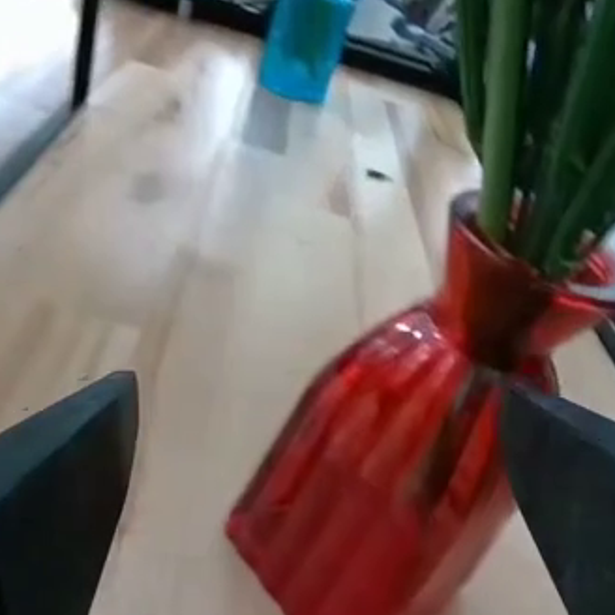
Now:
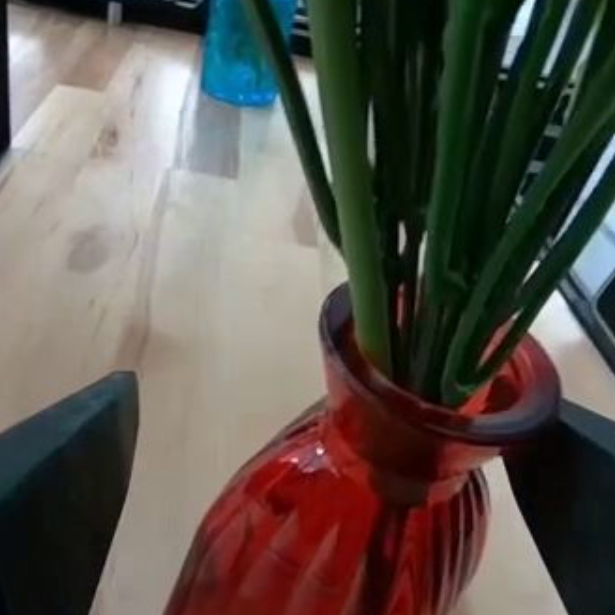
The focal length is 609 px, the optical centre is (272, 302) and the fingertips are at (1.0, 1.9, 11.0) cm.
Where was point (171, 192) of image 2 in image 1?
[225, 156]
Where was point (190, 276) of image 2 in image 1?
[237, 221]
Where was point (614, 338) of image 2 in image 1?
[613, 324]
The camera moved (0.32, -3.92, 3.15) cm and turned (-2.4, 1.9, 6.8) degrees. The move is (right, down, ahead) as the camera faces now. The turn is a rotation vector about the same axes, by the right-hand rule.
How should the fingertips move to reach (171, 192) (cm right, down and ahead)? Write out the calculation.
In image 1: (225, 156)
Lens distortion: small
Without the rotation = (225, 156) rotated by (2.4, -1.9, -6.8) degrees = (185, 136)
Shift in y = 136 - 192 = -56 px
Pixels from centre = 136 - 302 = -166 px
Depth = (focal length * move down - pixels from centre * move ahead) / shift = (609 * (-3.92) - (-166) * 3.15) / (-56) = (-2387.28 - (-522.9)) / (-56) = -1864.38 / (-56) = 33.3 cm
Right of the camera = (x - centre x) * depth / focal length = (171 - 272) * 33.3 / 609 = -5.5 cm
Down from the camera = (y - centre y) * depth / focal length = (192 - 302) * 33.3 / 609 = -6.0 cm
Offset = (right, down, depth) - fingertips = (-5.5, -6.0, 33.3) - (1.0, 1.9, 11.0) = (-6.5, -7.9, 22.3) cm
Would the fingertips close on that exact spot? no
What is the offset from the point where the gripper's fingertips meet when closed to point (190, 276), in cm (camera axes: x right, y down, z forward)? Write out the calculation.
In image 1: (237, 221)
Lens distortion: small
Without the rotation = (237, 221) rotated by (2.4, -1.9, -6.8) degrees = (205, 201)
Shift in y = 201 - 276 = -75 px
Pixels from centre = 201 - 302 = -101 px
Depth = (focal length * move down - pixels from centre * move ahead) / shift = (609 * (-3.92) - (-101) * 3.15) / (-75) = (-2387.28 - (-318.15)) / (-75) = -2069.13 / (-75) = 27.6 cm
Right of the camera = (x - centre x) * depth / focal length = (190 - 272) * 27.6 / 609 = -3.7 cm
Down from the camera = (y - centre y) * depth / focal length = (276 - 302) * 27.6 / 609 = -1.2 cm
Offset = (right, down, depth) - fingertips = (-3.7, -1.2, 27.6) - (1.0, 1.9, 11.0) = (-4.7, -3.1, 16.6) cm
Would the fingertips close on that exact spot? no
